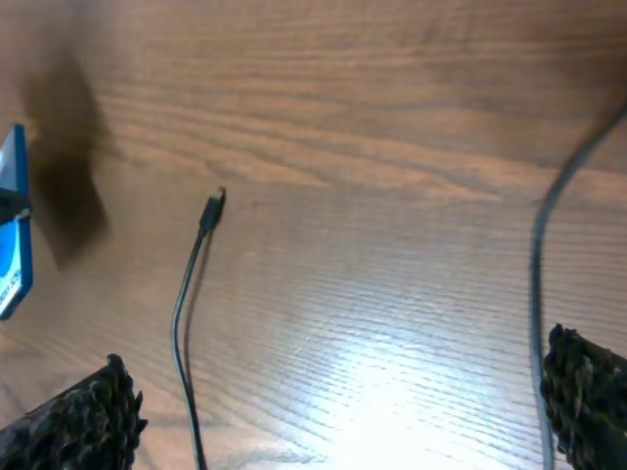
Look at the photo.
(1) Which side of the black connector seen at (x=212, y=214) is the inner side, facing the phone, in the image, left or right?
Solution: left
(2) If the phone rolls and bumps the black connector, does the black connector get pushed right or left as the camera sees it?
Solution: right
